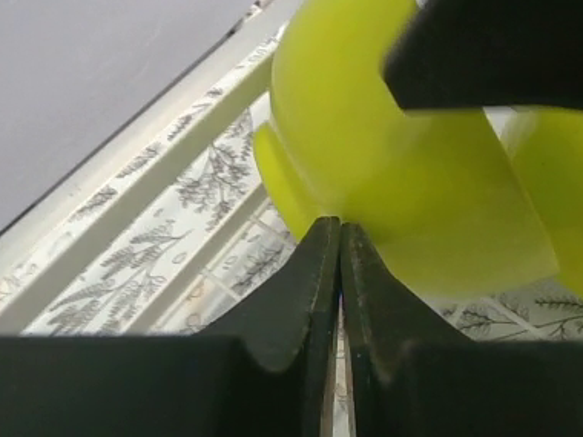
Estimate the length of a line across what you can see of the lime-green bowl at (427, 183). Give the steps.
Physical size ~ 8.8 cm
Edges: (293, 17), (461, 295)
Size in the image = sqrt((461 - 293)**2 + (295 - 17)**2) = 325 px
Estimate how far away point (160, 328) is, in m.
0.26
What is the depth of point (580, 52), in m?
0.09
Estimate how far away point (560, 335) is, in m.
0.25
